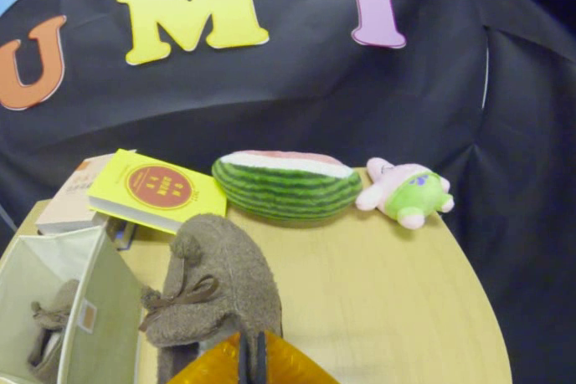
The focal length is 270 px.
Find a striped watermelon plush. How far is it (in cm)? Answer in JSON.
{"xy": [291, 186], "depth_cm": 44.9}
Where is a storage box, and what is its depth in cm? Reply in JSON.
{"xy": [45, 260], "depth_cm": 37.4}
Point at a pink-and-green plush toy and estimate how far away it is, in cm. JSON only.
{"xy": [406, 191], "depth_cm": 42.6}
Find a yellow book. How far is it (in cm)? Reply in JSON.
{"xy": [146, 191], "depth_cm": 48.1}
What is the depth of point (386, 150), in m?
0.71
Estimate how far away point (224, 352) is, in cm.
11.6
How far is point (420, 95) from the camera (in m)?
0.56
